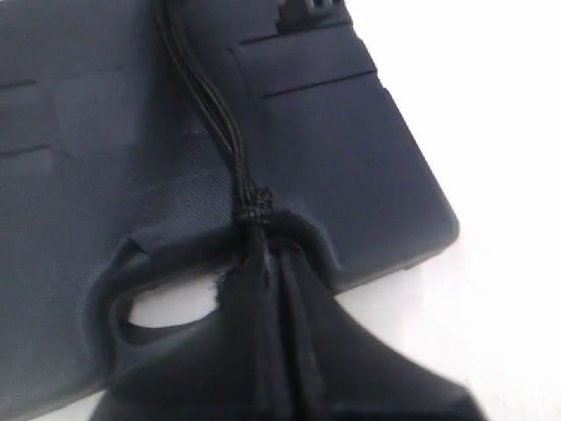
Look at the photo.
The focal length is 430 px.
point (146, 252) depth	7.6 in
point (531, 240) depth	11.1 in
point (174, 232) depth	7.8 in
